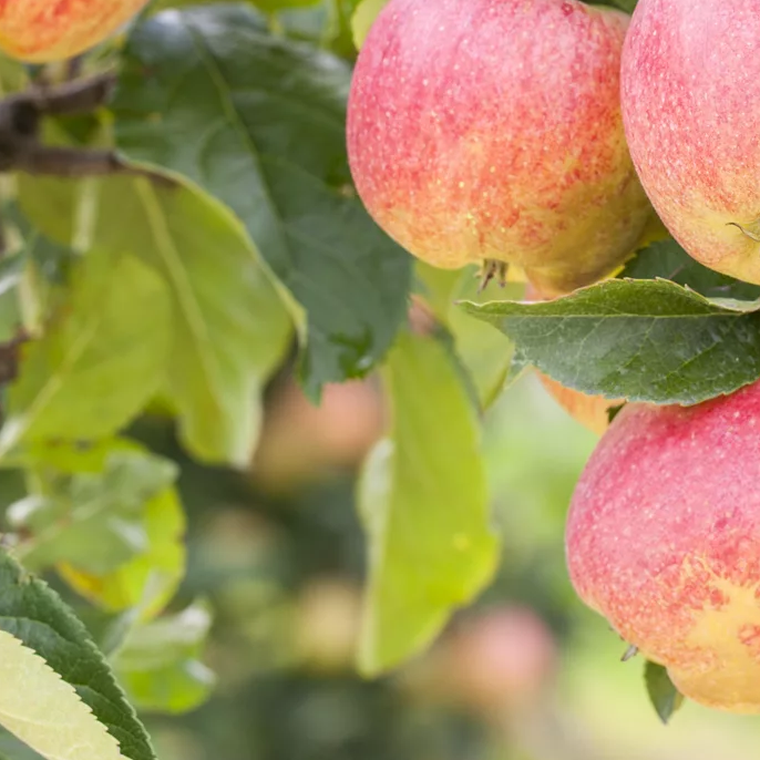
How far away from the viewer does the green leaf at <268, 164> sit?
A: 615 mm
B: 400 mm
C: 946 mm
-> A: 615 mm
